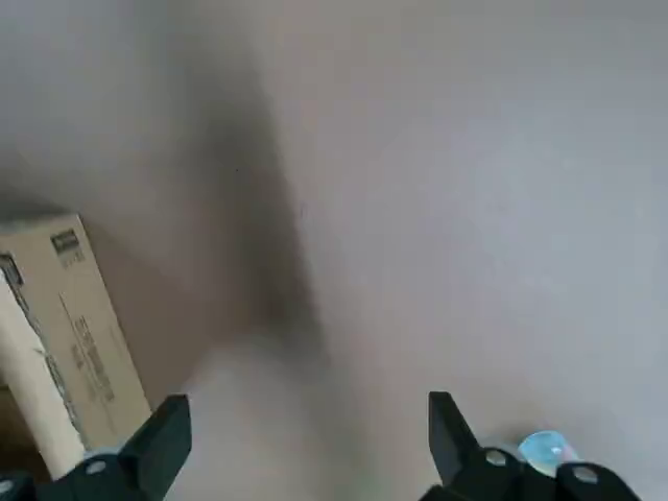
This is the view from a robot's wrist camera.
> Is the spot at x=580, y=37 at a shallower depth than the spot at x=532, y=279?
yes
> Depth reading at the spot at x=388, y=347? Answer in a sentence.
Judging by eye, the spot at x=388, y=347 is 0.606 m from the camera.
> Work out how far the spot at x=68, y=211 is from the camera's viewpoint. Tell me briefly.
The spot at x=68, y=211 sits 0.529 m from the camera.
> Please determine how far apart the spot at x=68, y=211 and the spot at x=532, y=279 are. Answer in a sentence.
The spot at x=532, y=279 lies at a distance from the spot at x=68, y=211 of about 0.650 m.
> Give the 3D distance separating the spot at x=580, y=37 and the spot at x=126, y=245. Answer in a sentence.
Measured point to point, the spot at x=580, y=37 and the spot at x=126, y=245 are 0.646 m apart.
